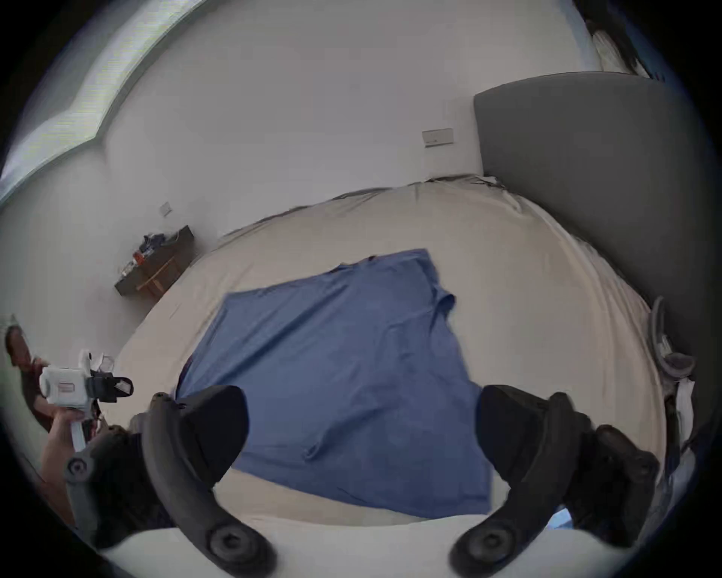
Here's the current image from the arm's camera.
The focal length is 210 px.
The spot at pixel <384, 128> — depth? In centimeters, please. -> 96.9 centimeters
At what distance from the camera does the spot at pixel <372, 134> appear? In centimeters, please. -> 99.5 centimeters
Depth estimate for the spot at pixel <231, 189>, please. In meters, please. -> 1.220 meters
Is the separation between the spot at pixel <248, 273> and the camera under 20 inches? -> no
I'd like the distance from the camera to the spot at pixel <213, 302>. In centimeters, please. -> 65.3 centimeters
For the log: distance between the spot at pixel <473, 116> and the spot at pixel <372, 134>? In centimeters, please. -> 60.8 centimeters
